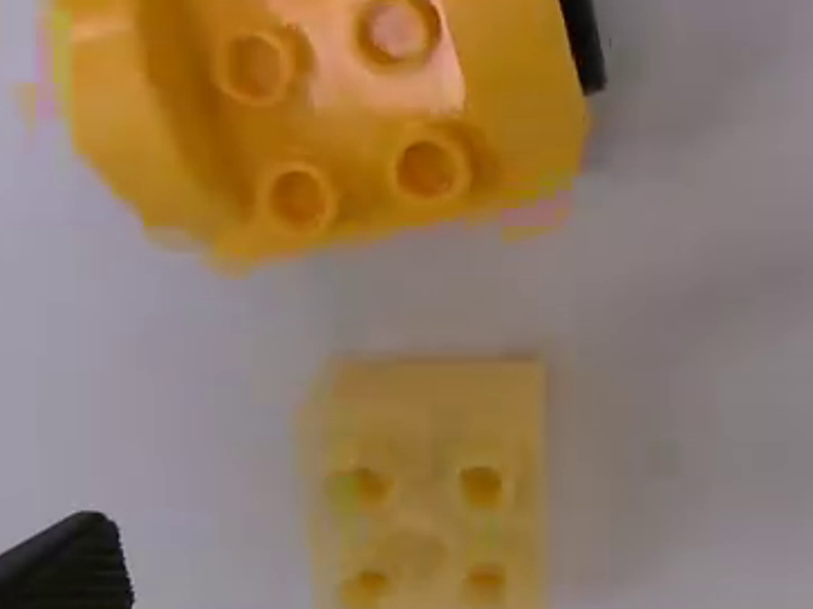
am I lined up on the loose pale yellow four-stud brick at (428, 498) to within 1 centimeter
Options: No | Yes
No

how far forward must the claw go to be level with the car at (325, 70)
Options: 4.6 centimeters | 1.7 centimeters | 2.8 centimeters
2.8 centimeters

Side of the car at (325, 70) with respect to the end effector: left or right?
Options: right | left
left

In the approach direction, what's the distance between the fingertips and the loose pale yellow four-stud brick at (428, 498)?
Options: 9.7 centimeters | 20.1 centimeters | 4.7 centimeters | 2.3 centimeters
2.3 centimeters

